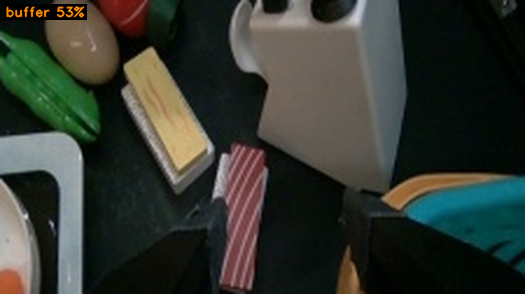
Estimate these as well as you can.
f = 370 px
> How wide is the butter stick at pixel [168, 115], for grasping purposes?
4.2cm
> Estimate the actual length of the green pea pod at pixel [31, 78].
8.8cm
